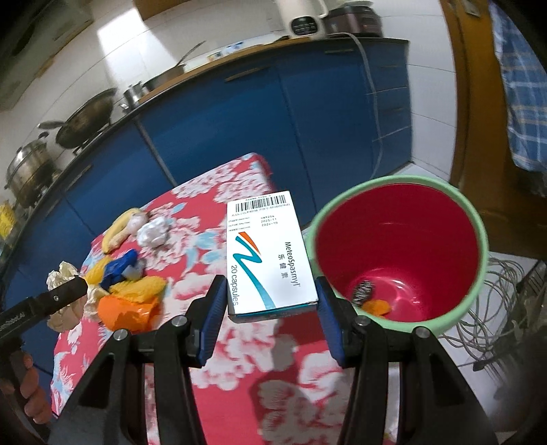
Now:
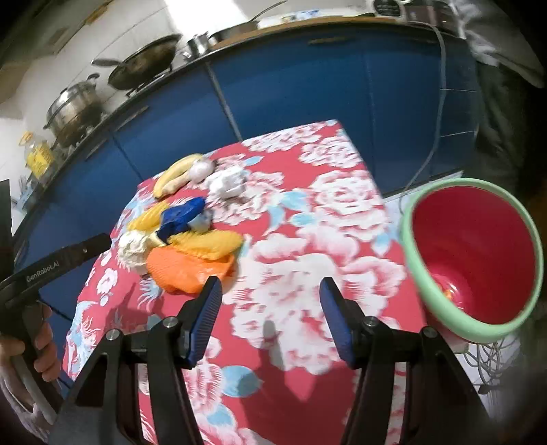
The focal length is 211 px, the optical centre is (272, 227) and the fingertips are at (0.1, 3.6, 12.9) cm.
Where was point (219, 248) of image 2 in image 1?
[143, 292]
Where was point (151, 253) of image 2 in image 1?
[100, 302]
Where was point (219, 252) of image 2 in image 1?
[144, 295]
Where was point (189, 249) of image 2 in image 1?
[124, 295]
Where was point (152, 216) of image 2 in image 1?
[98, 271]
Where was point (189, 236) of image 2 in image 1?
[125, 285]
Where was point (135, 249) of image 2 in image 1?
[88, 300]
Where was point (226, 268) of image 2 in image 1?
[151, 308]
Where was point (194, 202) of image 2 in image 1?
[128, 254]
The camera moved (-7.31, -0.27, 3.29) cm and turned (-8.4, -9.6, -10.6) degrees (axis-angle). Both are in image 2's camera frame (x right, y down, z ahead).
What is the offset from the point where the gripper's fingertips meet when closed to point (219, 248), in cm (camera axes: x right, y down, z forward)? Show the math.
Same point in image 1: (143, 292)
Lens distortion: too large to triangulate
Estimated depth ≈ 21.1 cm
Right of the camera = (x - centre x) * depth / focal length = (219 - 272) * 21.1 / 211 = -5.3 cm
Down from the camera = (y - centre y) * depth / focal length = (248 - 227) * 21.1 / 211 = 2.1 cm
From the fingertips = (right, down, depth) - fingertips = (-5.3, 2.1, 21.1) - (0.1, 3.6, 12.9) = (-5.4, -1.5, 8.2) cm
Between the fingers? no
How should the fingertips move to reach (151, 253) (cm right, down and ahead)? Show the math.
Same point in image 1: (100, 302)
Lens distortion: too large to triangulate
Estimated depth ≈ 23.9 cm
Right of the camera ≈ -15.6 cm
Down from the camera ≈ 3.4 cm
From the fingertips = (right, down, depth) - fingertips = (-15.6, 3.4, 23.9) - (0.1, 3.6, 12.9) = (-15.7, -0.2, 11.0) cm
Between the fingers? no
